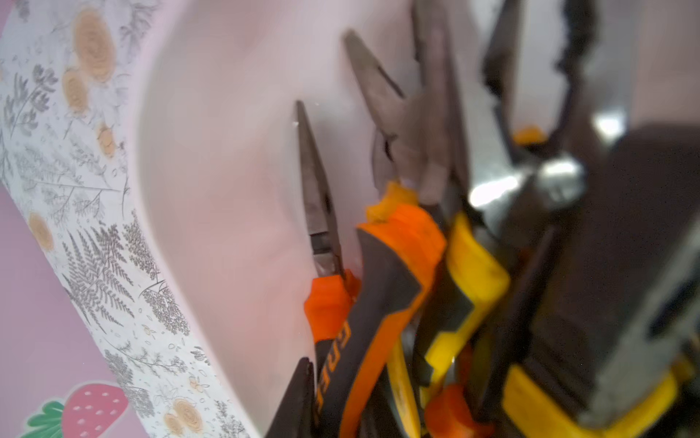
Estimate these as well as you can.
Q1. For this image, is the point at [81, 88] less than 420 millimetres away from the camera? Return JSON.
A1. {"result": true}

Q2. nearer the camera? the point at [101, 241] or the point at [331, 91]
Return JSON.
A2. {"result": "point at [331, 91]"}

Q3. Is the point at [100, 333] further away from the camera than the point at [364, 133]? Return JSON.
A3. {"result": true}

Q4. What distance separates the point at [364, 133] from the point at [100, 333]? (Unit: millimetres) Return JSON.
A4. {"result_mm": 361}

Q5. Estimate the distance between the camera and the point at [331, 63]. (Unit: millimetres) Return JSON.
A5. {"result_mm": 95}

Q6. How far apart are the point at [83, 88] and the point at [101, 241] in real space, point to point? (Unit: millimetres) Return JSON.
A6. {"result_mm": 117}

Q7. What is the direct line distance between the point at [331, 63] and the point at [331, 91]? (Unit: millimetres) Return JSON.
A7. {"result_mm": 9}

